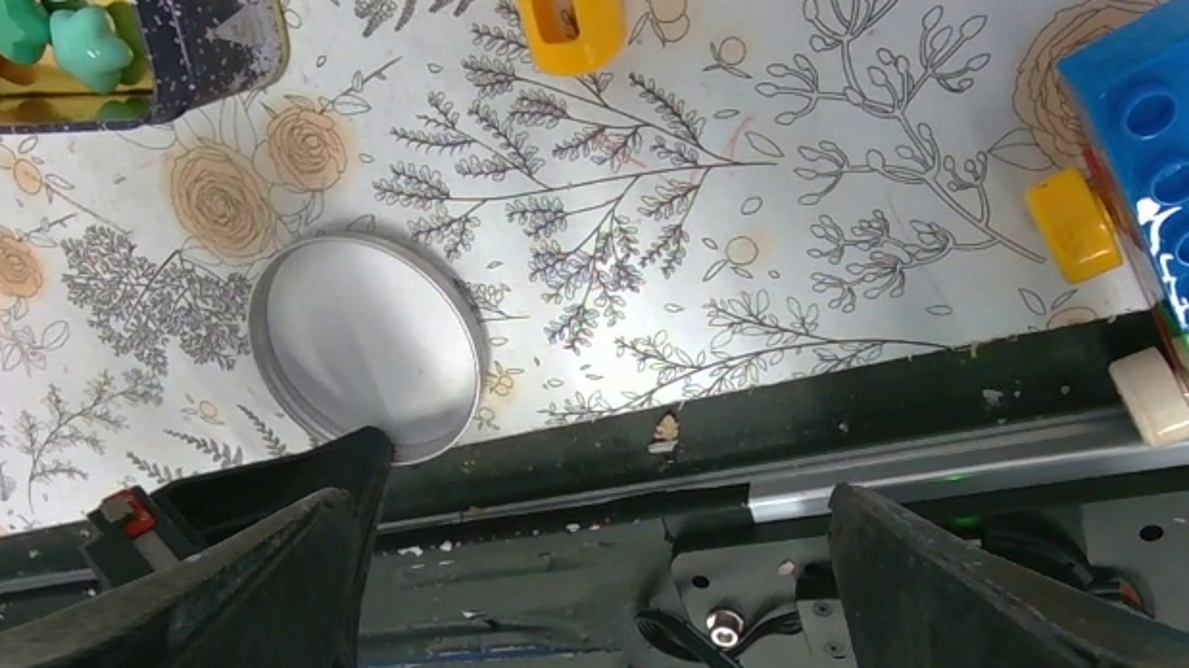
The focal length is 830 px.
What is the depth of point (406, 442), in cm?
31.1
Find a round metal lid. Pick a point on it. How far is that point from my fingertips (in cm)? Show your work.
Where the fingertips would meet: at (591, 505), depth ≈ 14.9 cm
Round metal lid: at (363, 327), depth ≈ 28.9 cm
Ahead = object depth − fingertip depth = 28.9 − 14.9 = 14.0 cm
Right of the fingertips ≈ -8.0 cm
Down from the fingertips ≈ -4.5 cm
Distance = √(ahead² + right² + down²) = √(14.0² + (-8.0)² + (-4.5)²) = 16.7 cm
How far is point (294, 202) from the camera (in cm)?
27.1
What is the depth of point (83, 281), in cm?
31.1
